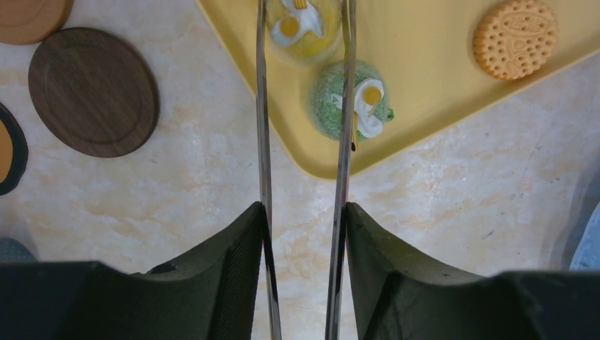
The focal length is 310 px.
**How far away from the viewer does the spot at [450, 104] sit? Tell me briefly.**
I'd estimate 21.6 cm.

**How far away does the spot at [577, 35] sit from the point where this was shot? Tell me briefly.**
About 19.8 cm from the camera.

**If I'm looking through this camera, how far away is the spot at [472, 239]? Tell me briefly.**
25.3 cm, roughly.

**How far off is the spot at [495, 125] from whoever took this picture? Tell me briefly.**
Around 22.2 cm.

